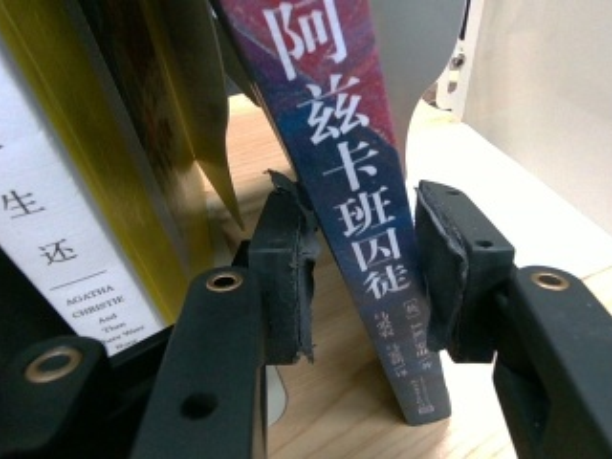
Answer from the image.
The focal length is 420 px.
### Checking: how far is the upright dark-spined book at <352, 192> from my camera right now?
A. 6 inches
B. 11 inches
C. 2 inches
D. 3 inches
D. 3 inches

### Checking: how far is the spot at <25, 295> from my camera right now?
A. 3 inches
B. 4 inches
A. 3 inches

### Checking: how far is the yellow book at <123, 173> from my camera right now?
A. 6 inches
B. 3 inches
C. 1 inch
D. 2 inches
B. 3 inches

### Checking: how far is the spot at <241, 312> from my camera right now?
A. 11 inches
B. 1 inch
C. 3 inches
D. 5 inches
C. 3 inches

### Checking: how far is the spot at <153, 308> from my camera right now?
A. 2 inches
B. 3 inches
B. 3 inches

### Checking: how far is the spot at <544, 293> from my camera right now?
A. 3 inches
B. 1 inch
A. 3 inches

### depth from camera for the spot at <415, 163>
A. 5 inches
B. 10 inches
B. 10 inches

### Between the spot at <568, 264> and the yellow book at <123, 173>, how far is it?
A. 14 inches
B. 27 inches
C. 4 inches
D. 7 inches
D. 7 inches

